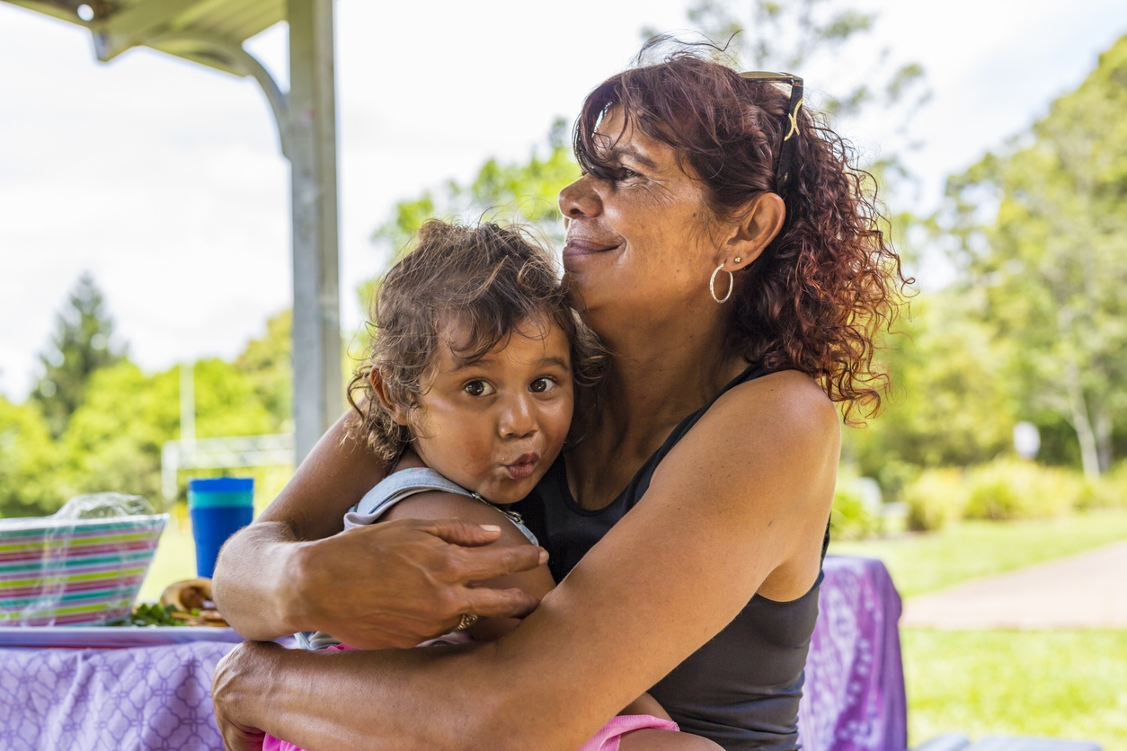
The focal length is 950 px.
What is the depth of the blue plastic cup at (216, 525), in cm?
204.5
